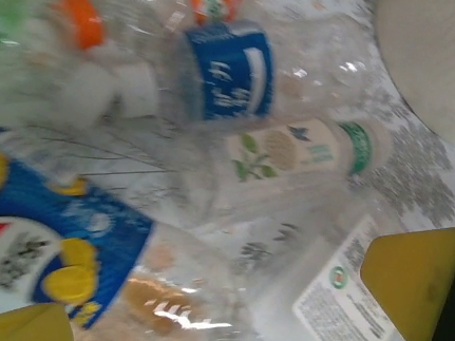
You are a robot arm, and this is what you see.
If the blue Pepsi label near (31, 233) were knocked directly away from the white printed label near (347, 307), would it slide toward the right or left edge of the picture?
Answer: Left.
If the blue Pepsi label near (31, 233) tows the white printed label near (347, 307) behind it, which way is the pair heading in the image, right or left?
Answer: Left.
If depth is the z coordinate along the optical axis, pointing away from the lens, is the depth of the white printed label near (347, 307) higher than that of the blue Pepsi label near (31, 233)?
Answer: Yes.
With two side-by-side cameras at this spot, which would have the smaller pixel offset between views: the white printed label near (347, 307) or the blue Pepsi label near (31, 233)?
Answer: The white printed label.
